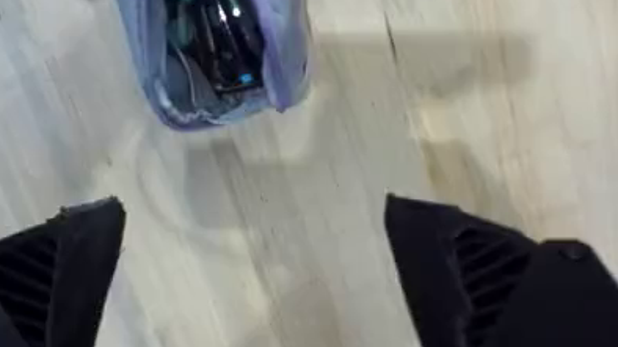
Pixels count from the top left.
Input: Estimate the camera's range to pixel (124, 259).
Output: 415 mm
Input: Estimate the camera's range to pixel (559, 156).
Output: 400 mm
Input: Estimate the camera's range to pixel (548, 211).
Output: 410 mm
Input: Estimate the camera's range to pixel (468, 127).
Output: 395 mm
